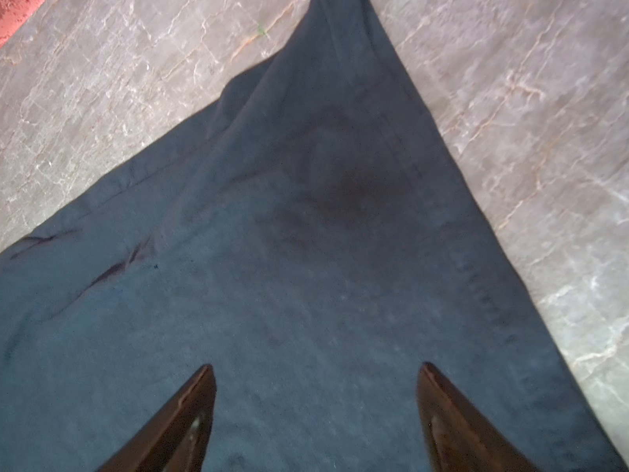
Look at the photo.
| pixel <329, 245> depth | 175 mm |
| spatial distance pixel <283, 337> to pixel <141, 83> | 231 mm |
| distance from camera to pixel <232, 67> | 202 mm |
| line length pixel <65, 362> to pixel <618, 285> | 393 mm |
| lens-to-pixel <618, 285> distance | 136 mm |
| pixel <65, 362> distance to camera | 231 mm |
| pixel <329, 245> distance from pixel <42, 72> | 334 mm |
